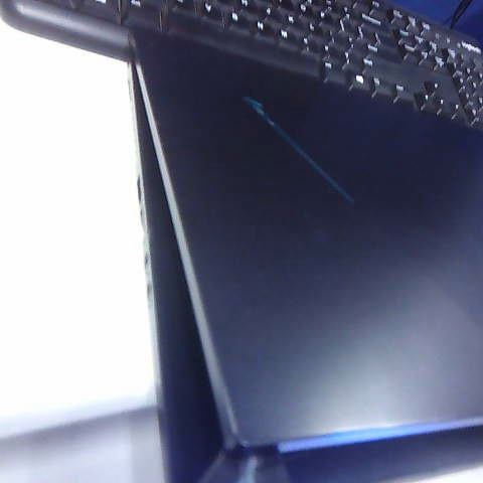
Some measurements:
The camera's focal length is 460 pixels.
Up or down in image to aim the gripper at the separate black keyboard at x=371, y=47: up
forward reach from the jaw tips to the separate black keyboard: 35.6 cm
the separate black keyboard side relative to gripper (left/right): right
